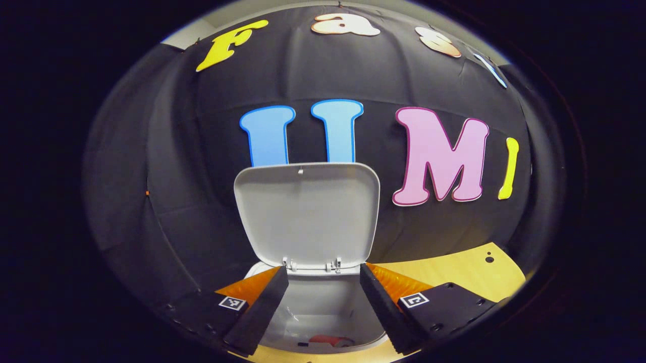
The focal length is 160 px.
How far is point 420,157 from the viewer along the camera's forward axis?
365 millimetres

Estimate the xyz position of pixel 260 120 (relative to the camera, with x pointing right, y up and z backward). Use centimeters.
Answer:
(-16.7, 19.2, -37.4)

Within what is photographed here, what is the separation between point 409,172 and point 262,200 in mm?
363

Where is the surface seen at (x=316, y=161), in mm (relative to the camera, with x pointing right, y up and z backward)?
(-19, 66, -402)

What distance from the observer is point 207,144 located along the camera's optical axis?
415mm

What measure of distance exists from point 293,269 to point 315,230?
0.099 meters

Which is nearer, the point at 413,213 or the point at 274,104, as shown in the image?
the point at 274,104

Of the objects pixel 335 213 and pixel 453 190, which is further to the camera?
pixel 453 190

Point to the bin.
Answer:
(323,302)

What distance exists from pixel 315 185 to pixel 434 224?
47.6 centimetres

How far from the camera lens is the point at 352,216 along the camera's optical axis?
0.211 m

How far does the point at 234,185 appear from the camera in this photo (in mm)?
192

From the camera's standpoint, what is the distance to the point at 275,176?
190mm

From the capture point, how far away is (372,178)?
0.188 metres

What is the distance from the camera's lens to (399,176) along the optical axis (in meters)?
0.395

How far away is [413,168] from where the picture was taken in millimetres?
378

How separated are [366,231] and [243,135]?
1.342 ft

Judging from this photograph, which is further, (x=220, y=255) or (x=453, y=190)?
(x=220, y=255)
